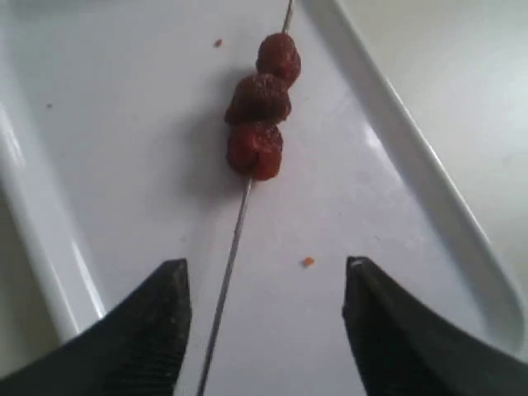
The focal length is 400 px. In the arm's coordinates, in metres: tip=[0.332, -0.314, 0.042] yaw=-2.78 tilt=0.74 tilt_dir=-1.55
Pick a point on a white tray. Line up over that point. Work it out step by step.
White tray: pixel (116, 88)
Spot straight below the gripper: (225, 297)
Gap right in the picture ≈ -0.055 m
Gap up in the picture ≈ 0.093 m
Picture right, in the arm's axes = (cos(yaw), sin(yaw)) = (cos(-2.78), sin(-2.78)) = (-0.935, -0.354)
Picture up, in the arm's axes = (-sin(yaw), cos(yaw)) = (0.354, -0.935)
Move = gap right × picture right + gap up × picture up = -0.055 × (-0.935, -0.354) + 0.093 × (0.354, -0.935) = (0.084, -0.067) m
Goal = tip + move = (0.332, -0.314) + (0.084, -0.067) = (0.416, -0.381) m
Length of the move = √(0.084² + (-0.067)²) = 0.107 m
Lined up before the move (within 0.02 m)? 0.107 ≥ 0.02, so no
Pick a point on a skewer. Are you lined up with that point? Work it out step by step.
Skewer: pixel (211, 344)
Spot straight below the gripper: (225, 297)
Gap right in the picture ≈ -0.004 m
Gap up in the picture ≈ -0.018 m
Picture right, in the arm's axes = (cos(yaw), sin(yaw)) = (cos(-2.78), sin(-2.78)) = (-0.935, -0.354)
Picture up, in the arm's axes = (-sin(yaw), cos(yaw)) = (0.354, -0.935)
Move = gap right × picture right + gap up × picture up = -0.004 × (-0.935, -0.354) + (-0.018) × (0.354, -0.935) = (-0.003, 0.018) m
Goal = tip + move = (0.332, -0.314) + (-0.003, 0.018) = (0.329, -0.296) m
Length of the move = √((-0.003)² + 0.018²) = 0.018 m
Lined up (within 0.02 m)? 0.018 < 0.02, so yes
